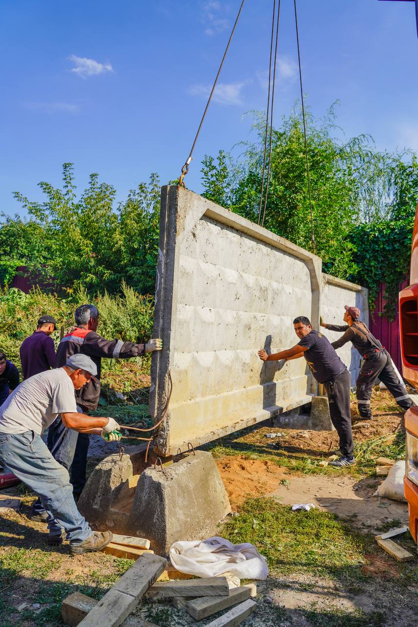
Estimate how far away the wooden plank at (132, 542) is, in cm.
344.3
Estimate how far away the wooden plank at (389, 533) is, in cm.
383.8
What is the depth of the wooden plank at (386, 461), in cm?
566.2
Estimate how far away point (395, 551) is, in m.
3.553
